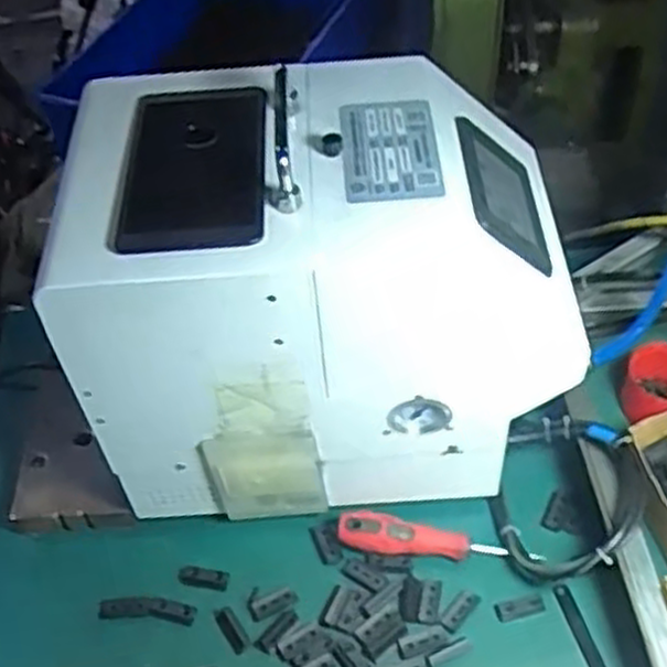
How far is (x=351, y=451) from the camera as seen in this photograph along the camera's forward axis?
658 mm

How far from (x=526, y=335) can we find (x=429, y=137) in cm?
14.9

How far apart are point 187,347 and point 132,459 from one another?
0.459 ft

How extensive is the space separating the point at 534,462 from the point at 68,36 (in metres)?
2.384

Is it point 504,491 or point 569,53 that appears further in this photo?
point 569,53

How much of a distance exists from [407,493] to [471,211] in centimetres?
25.7

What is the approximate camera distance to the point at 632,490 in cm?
65.2

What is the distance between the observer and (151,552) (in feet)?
2.342

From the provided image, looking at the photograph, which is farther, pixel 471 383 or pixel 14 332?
pixel 14 332

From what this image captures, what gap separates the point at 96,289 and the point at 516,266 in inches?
10.54

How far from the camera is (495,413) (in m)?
0.631

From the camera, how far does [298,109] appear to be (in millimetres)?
628

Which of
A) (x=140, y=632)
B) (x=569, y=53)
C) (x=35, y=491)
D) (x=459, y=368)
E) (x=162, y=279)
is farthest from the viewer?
(x=569, y=53)

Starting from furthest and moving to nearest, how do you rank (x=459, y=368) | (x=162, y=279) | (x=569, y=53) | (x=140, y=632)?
(x=569, y=53)
(x=140, y=632)
(x=459, y=368)
(x=162, y=279)

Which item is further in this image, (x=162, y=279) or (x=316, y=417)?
(x=316, y=417)

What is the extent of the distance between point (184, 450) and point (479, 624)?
0.262 metres

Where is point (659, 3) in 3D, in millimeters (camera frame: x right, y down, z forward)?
(380, -383, 1039)

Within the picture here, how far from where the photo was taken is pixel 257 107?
2.065ft

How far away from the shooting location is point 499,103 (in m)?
1.029

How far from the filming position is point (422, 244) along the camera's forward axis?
54.2cm

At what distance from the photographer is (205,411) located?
614 millimetres

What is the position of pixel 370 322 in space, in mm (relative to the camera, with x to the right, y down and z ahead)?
(24, -7, 556)

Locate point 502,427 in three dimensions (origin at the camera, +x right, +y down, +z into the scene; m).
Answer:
(0.125, 0.070, 0.642)
